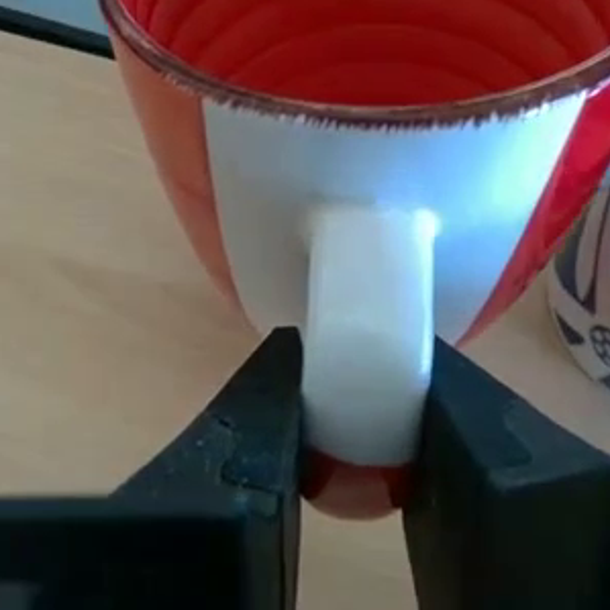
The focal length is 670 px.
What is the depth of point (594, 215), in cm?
16.5
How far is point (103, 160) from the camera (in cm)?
20.3
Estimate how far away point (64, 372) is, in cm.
17.3
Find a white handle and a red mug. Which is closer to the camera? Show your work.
White handle: at (368, 329), depth ≈ 8.0 cm
Red mug: at (390, 33), depth ≈ 14.0 cm
Depths: 8.0 < 14.0
Closer: white handle
